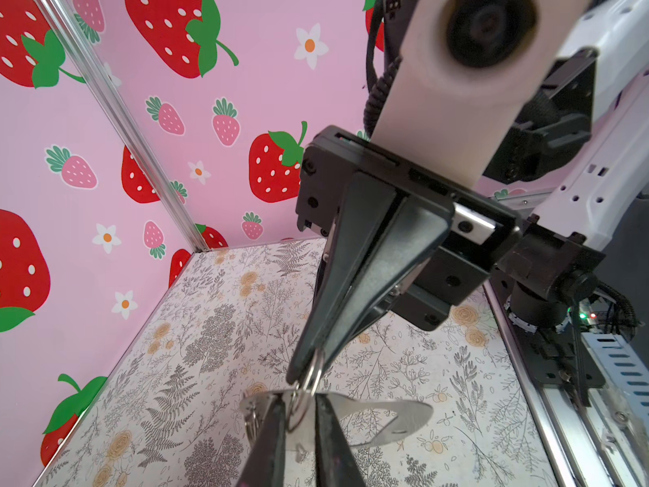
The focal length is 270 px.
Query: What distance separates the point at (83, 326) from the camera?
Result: Its depth is about 50.6 cm.
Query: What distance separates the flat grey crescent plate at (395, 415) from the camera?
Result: Its depth is about 35.6 cm.
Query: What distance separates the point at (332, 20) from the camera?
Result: Its depth is about 49.0 cm.
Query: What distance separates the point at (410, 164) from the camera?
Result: Its depth is about 13.5 cm.
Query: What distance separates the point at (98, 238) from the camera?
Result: Its depth is about 56.0 cm.
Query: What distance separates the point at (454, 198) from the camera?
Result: Its depth is about 13.2 cm.
